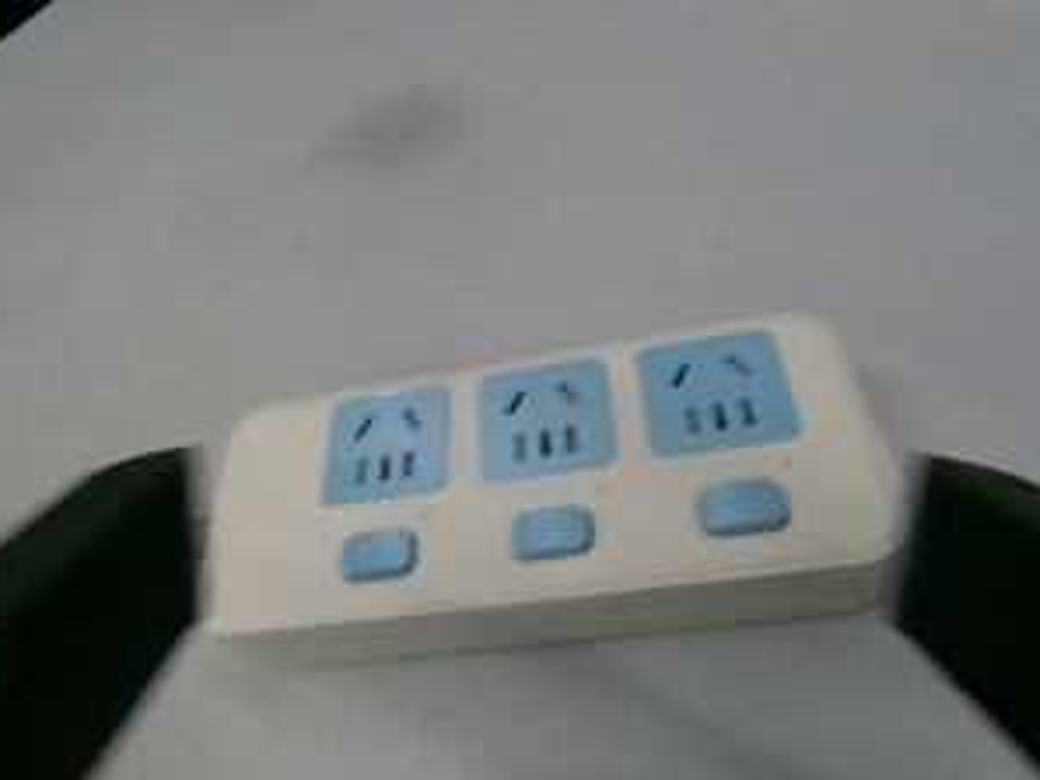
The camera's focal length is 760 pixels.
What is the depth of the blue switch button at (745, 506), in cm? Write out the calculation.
Actual size ≈ 1.8 cm
Opposite edges: (698, 512), (785, 502)
Size in the image = √((785 - 698)² + (512 - 502)²) = 88 px
Depth = focal length × actual size / size in the image = 760 × 1.8 / 88 = 15.5 cm
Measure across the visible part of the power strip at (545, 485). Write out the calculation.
Actual size ≈ 7.2 cm
Opposite edges: (530, 361), (565, 638)
Size in the image = √((565 - 530)² + (638 - 361)²) = 279 px
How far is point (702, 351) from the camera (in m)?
0.192
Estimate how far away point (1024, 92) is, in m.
0.247
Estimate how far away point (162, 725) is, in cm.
20.6
